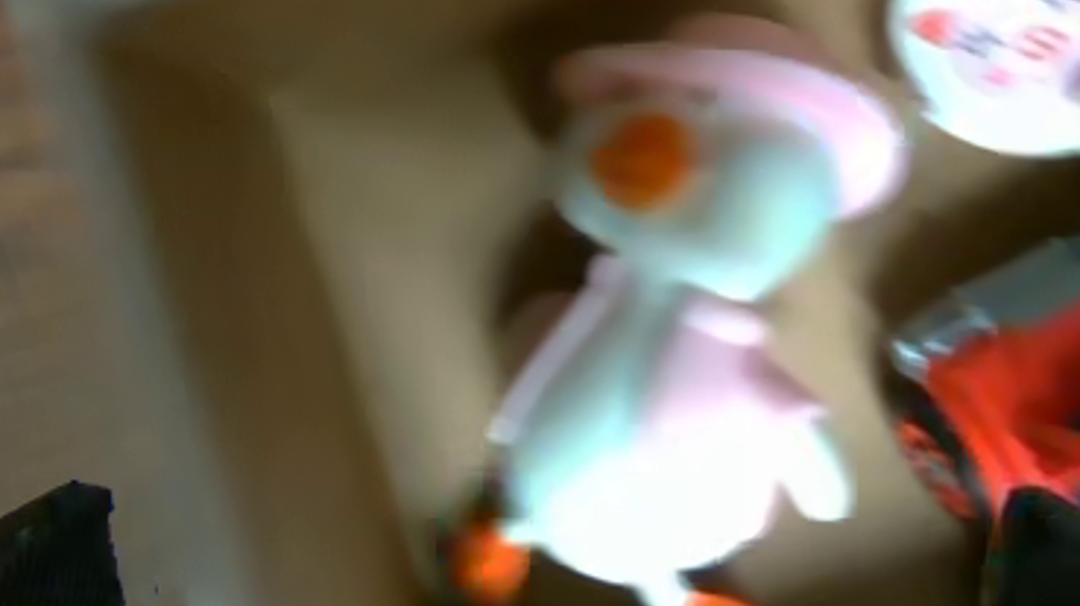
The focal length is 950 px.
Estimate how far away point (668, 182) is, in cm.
16.1
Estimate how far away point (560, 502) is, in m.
0.159
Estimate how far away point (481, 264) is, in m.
0.207
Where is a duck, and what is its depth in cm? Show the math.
Pixel: (727, 147)
Edges: (638, 598), (762, 20)
Size in the image = sqrt((762 - 638)^2 + (598 - 20)^2) = 591 px
True size: about 10.6 cm
Depth = focal length * true size / size in the image = 950 * 10.6 / 591 = 17.0 cm
